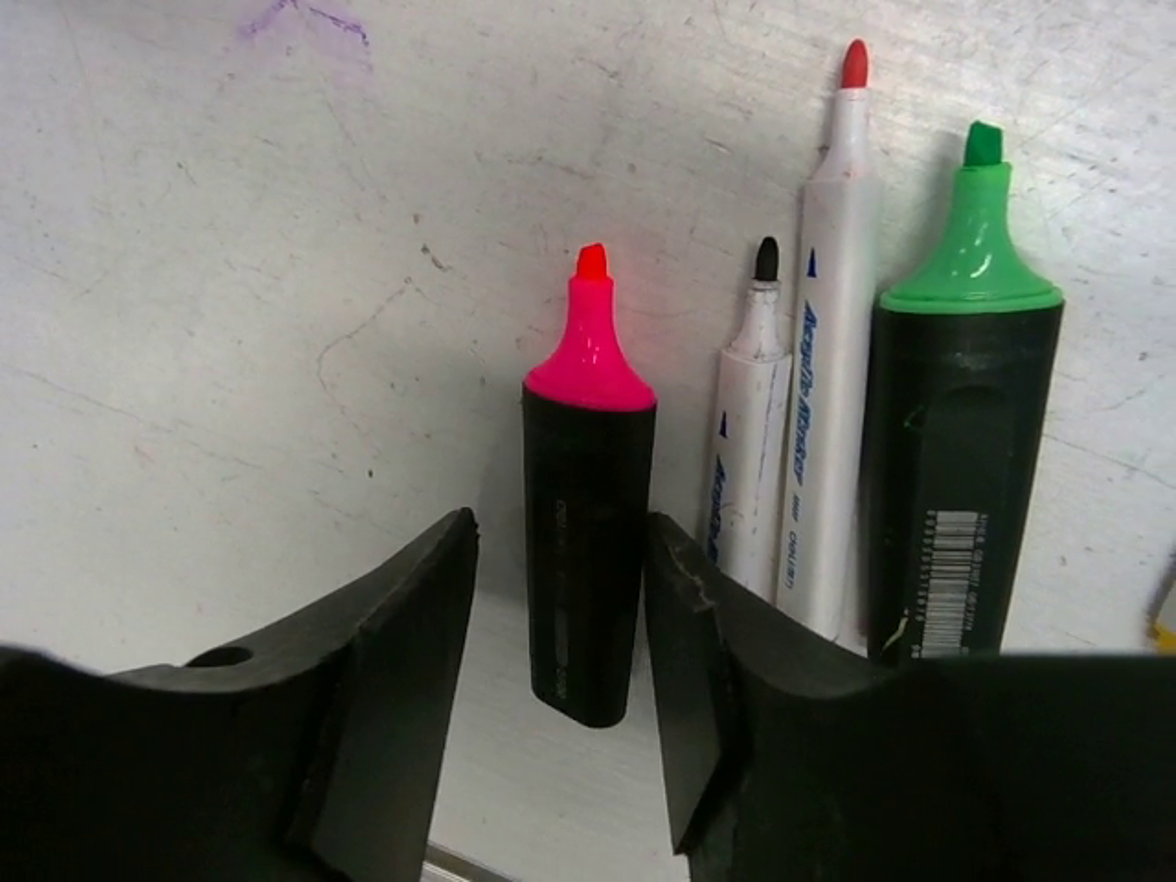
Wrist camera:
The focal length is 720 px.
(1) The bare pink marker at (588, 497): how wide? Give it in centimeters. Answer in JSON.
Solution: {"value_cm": 2.4}
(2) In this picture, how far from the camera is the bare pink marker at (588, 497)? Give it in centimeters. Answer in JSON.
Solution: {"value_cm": 13.4}
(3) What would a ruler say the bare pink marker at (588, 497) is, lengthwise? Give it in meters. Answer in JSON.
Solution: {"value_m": 0.100}
